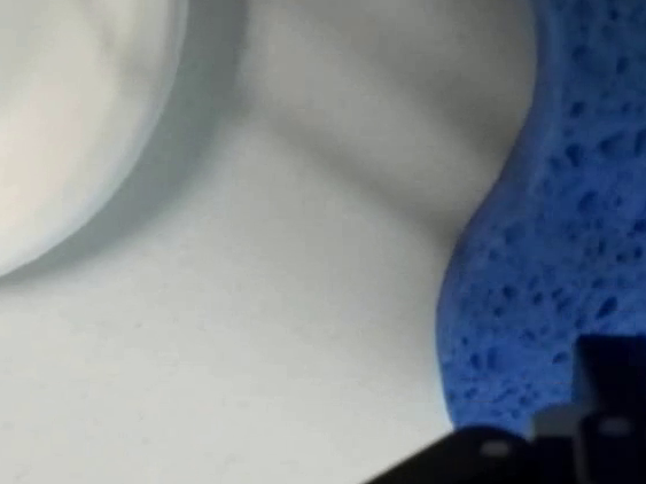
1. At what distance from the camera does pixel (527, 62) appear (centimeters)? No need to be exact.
17 cm.
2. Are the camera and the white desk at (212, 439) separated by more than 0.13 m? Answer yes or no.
Yes.
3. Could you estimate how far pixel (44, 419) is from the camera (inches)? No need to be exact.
9 in.
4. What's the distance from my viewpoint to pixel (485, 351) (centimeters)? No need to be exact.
18 cm.
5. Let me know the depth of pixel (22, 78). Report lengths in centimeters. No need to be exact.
18 cm.
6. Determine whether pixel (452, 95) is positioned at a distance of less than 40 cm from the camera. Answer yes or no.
Yes.
